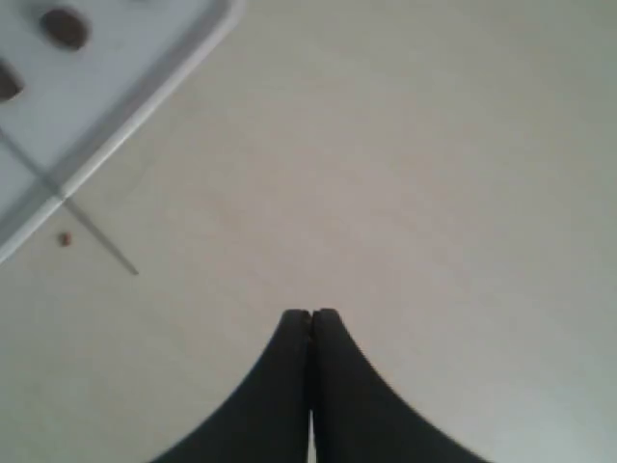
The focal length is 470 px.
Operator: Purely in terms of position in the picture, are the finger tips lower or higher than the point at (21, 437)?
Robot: higher
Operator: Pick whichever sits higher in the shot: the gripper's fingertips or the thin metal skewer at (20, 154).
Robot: the thin metal skewer at (20, 154)
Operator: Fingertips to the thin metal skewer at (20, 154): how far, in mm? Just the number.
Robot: 234
